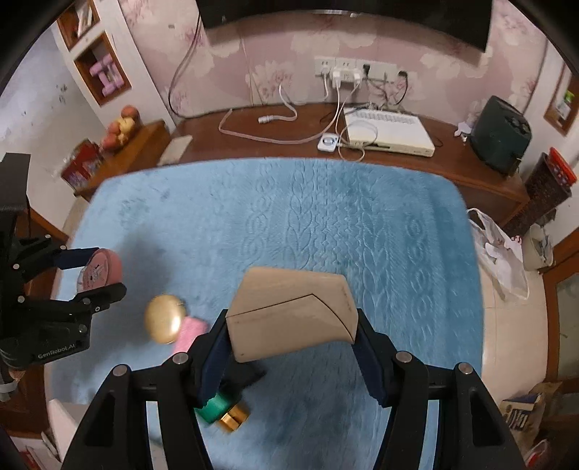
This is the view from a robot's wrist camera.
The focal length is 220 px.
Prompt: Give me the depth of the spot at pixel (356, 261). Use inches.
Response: 8.3 in

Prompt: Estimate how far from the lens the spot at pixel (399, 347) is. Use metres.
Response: 0.174 m

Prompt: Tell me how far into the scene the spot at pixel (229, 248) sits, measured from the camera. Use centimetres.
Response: 23.2 cm

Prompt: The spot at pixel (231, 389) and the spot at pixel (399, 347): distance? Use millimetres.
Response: 150 mm

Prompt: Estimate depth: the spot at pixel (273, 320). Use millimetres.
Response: 99 mm

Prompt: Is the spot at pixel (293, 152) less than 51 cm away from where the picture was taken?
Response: No

